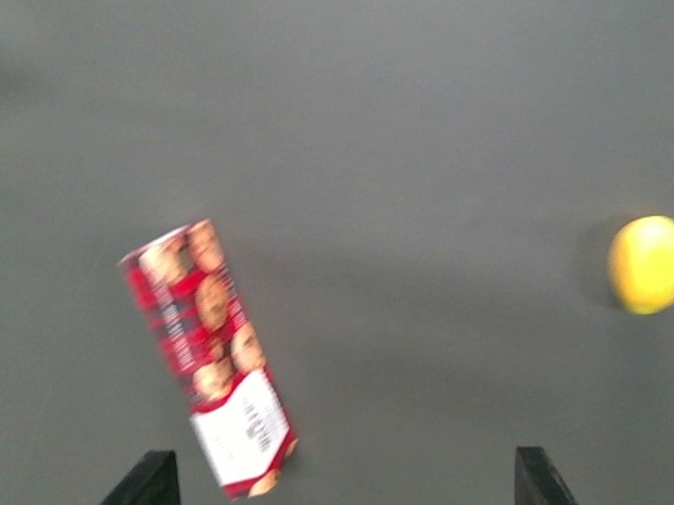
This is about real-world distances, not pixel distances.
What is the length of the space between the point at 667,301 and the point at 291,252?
328 mm

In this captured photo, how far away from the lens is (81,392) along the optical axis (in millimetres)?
613

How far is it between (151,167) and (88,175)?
0.204 ft

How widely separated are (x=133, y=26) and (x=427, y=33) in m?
0.254

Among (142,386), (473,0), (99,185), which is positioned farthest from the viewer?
(142,386)

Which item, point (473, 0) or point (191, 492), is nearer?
point (473, 0)

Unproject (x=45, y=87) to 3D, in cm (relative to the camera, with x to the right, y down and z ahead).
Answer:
(-26.2, -14.9, 54.6)

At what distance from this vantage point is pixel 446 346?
1.779ft

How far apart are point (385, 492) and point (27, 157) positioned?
47.8cm

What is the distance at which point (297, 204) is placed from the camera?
0.532 meters

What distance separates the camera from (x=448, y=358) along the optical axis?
54.5 centimetres

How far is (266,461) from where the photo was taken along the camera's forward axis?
538mm

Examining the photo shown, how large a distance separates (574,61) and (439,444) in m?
0.378

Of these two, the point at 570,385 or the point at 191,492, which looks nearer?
the point at 570,385

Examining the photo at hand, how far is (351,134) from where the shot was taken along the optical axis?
510 millimetres

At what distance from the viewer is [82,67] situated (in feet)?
1.757

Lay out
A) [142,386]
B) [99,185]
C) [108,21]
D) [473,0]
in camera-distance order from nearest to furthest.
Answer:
1. [473,0]
2. [108,21]
3. [99,185]
4. [142,386]

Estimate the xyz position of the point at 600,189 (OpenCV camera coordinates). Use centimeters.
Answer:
(22.9, -5.4, 48.7)

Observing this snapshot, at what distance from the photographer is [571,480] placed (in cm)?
55.4

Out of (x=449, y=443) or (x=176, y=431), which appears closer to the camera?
(x=449, y=443)

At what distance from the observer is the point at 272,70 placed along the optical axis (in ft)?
1.666

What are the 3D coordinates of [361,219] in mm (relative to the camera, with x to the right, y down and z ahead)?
(23, -29, 526)

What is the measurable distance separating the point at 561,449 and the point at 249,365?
0.314 metres
